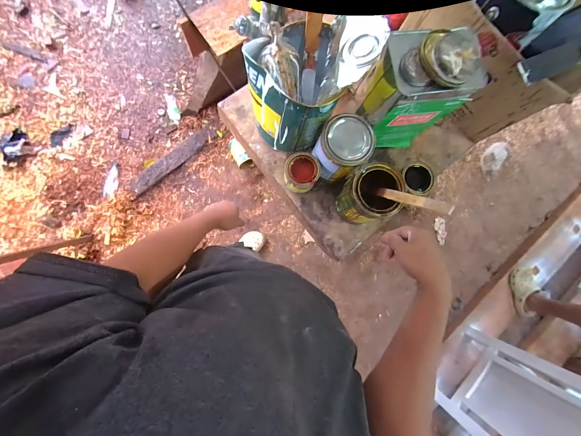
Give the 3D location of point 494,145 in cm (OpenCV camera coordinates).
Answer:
(107.9, -38.1, 138.9)

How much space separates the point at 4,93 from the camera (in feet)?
4.316

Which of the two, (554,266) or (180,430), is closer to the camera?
(180,430)

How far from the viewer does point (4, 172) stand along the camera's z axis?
49.93 inches

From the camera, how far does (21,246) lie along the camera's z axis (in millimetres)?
1236

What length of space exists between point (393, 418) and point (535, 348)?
5.450ft

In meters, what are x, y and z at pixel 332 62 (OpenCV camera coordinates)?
(0.067, -0.244, 0.413)

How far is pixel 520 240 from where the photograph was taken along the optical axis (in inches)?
57.50

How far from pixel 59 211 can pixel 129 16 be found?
1.099m

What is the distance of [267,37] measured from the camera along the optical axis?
1.406 feet

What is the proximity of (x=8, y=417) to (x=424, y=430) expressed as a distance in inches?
69.71

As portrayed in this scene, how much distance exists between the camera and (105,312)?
0.688 feet

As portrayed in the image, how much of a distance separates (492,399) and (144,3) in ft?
8.295

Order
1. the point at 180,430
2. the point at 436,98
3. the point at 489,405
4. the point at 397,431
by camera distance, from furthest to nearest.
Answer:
the point at 489,405 > the point at 436,98 > the point at 397,431 > the point at 180,430

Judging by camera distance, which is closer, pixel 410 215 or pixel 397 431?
pixel 397 431

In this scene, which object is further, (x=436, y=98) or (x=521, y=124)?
(x=521, y=124)

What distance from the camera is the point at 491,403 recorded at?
109.0 cm

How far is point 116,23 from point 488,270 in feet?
7.969

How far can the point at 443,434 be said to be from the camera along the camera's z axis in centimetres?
129.0

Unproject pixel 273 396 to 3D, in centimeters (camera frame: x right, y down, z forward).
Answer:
(-1.1, 12.0, 17.7)

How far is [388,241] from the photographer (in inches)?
17.70

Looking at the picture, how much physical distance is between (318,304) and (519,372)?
3.836ft

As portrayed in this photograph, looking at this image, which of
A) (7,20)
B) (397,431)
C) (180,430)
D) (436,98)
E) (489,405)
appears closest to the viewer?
(180,430)
